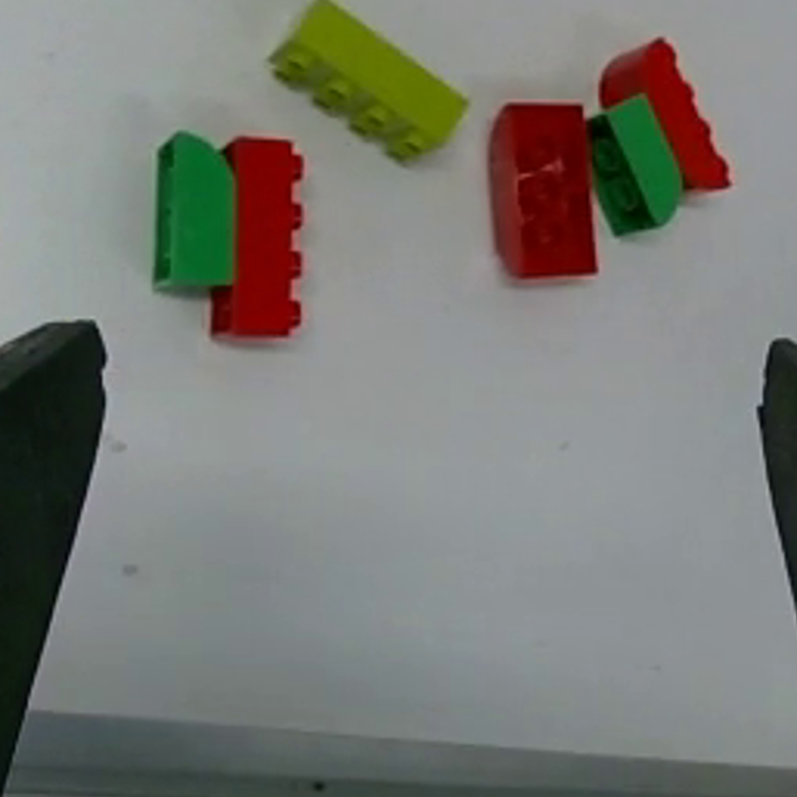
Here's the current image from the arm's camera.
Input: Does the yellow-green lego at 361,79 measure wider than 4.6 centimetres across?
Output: No.
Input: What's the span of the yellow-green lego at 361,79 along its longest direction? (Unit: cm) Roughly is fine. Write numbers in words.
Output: Six centimetres.
